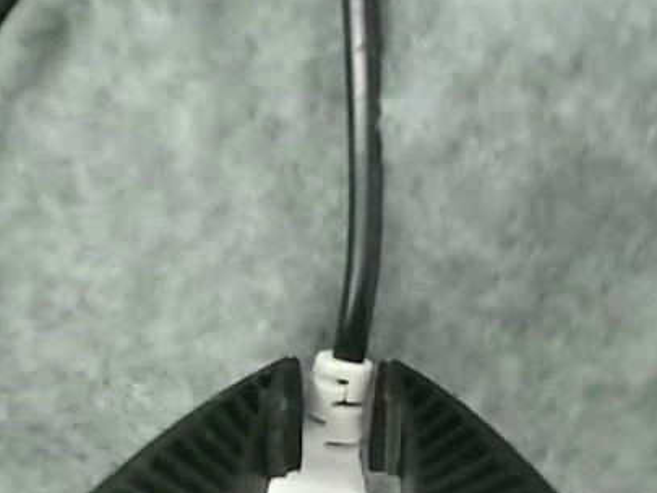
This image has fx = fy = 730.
the depth at the spot at (68, 235)? Round it. -> It's about 13cm away.
distance from the spot at (68, 235) to the spot at (482, 315)? Round it. -> roughly 8cm
Could you estimate how far the spot at (550, 102) is from the camera? Round it. -> The spot at (550, 102) sits about 13cm away.
distance camera the spot at (422, 182)
Round it. -> Depth: 13cm.
Estimate depth: the spot at (443, 357). Round it. -> 14cm or so.
